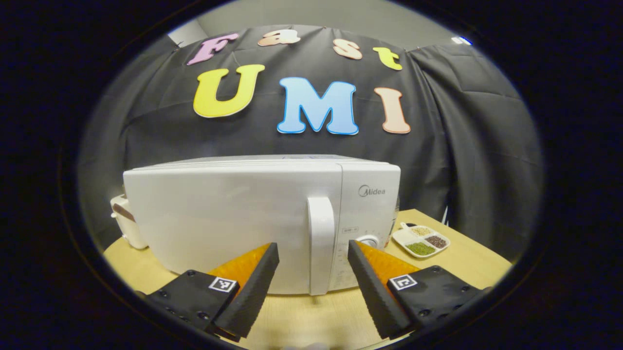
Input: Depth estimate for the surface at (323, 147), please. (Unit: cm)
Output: Maybe 61.1 cm.
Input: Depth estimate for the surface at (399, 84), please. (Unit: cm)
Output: Maybe 66.8 cm.
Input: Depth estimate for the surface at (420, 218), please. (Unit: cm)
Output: Maybe 47.6 cm.
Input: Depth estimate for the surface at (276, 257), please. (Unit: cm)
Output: Maybe 13.3 cm.
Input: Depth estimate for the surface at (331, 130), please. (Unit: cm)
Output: Maybe 61.2 cm.
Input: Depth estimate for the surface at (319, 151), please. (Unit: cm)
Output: Maybe 60.8 cm.
